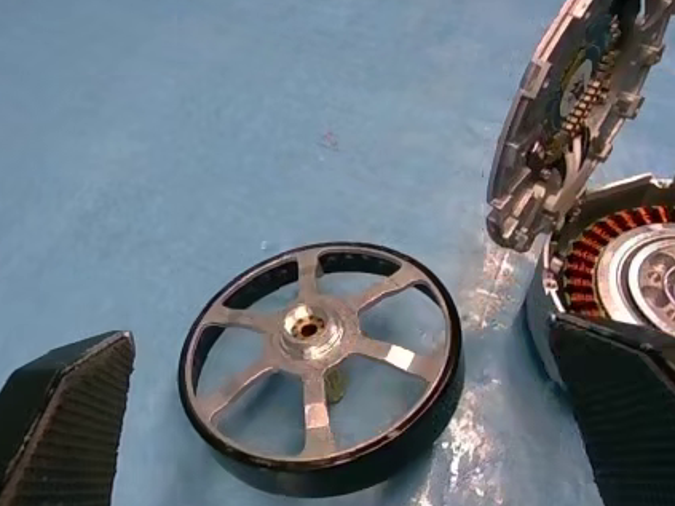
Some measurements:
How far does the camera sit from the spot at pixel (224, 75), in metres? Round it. approximately 0.30 metres
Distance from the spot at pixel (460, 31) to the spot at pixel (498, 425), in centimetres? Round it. approximately 21 centimetres
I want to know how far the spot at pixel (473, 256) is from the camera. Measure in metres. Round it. approximately 0.23 metres
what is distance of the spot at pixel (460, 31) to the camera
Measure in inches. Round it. approximately 13 inches
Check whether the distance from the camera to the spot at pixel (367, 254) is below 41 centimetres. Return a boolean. true
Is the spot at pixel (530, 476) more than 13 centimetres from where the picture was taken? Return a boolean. true
